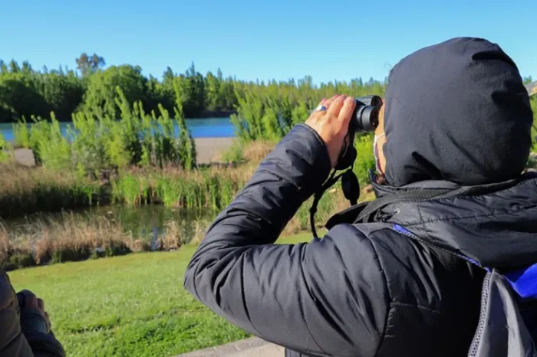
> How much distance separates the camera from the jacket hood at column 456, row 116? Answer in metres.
around 1.370 m
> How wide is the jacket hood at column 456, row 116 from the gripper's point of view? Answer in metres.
around 0.272 m
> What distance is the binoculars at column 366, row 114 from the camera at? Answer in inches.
around 61.6 in
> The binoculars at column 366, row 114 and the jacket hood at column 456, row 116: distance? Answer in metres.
around 0.235 m
